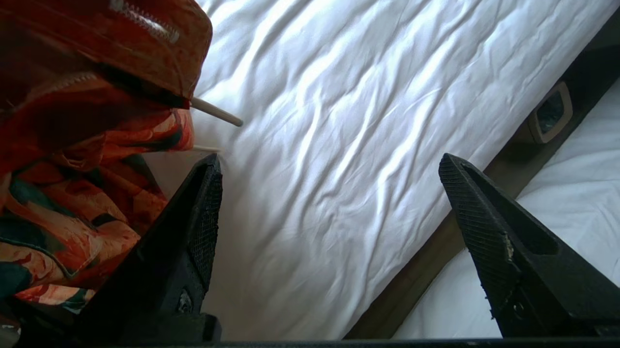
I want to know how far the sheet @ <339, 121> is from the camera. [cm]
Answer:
Approximately 44.7 centimetres.
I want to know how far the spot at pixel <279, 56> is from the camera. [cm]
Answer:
Approximately 40.5 centimetres.
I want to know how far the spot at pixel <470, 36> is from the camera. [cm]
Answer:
Approximately 53.6 centimetres.
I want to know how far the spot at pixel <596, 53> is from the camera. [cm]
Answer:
Approximately 126.2 centimetres.
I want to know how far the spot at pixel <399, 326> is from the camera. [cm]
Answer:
Approximately 100.0 centimetres.
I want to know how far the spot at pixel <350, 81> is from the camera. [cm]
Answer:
Approximately 44.9 centimetres.
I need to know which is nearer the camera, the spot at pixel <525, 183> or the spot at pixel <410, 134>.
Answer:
The spot at pixel <410, 134> is closest.
